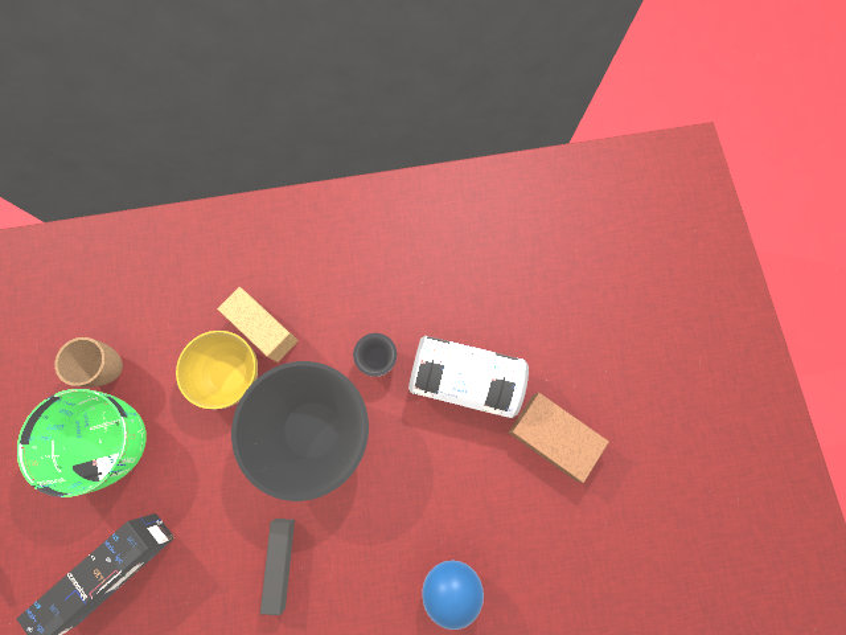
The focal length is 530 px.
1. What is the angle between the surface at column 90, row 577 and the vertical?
90 degrees
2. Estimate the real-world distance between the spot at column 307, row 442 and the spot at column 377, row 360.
12.2 centimeters
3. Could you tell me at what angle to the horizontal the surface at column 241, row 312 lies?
0 degrees
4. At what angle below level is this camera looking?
77 degrees
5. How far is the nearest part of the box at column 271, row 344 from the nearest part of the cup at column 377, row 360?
7.2 centimeters
